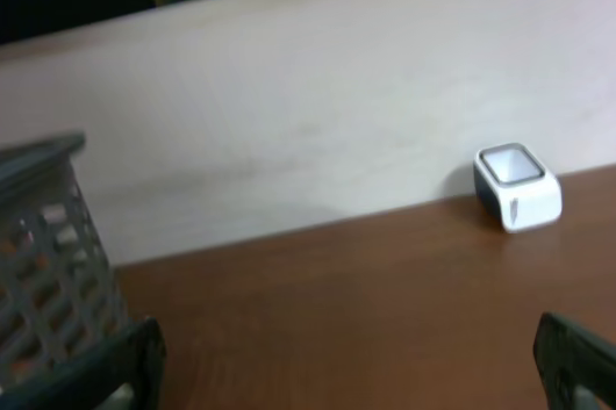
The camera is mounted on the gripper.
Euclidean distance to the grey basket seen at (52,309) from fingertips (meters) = 0.272
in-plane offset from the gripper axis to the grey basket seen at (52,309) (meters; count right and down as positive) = [-0.210, 0.112]
